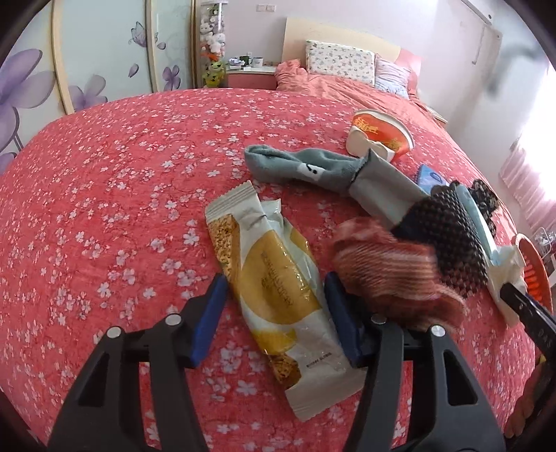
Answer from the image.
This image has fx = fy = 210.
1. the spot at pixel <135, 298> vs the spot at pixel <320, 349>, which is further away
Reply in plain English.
The spot at pixel <135, 298> is more distant.
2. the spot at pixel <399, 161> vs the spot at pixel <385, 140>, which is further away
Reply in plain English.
The spot at pixel <399, 161> is more distant.
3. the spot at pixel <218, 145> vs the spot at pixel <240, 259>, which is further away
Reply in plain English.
The spot at pixel <218, 145> is more distant.
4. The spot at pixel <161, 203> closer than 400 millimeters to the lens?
yes
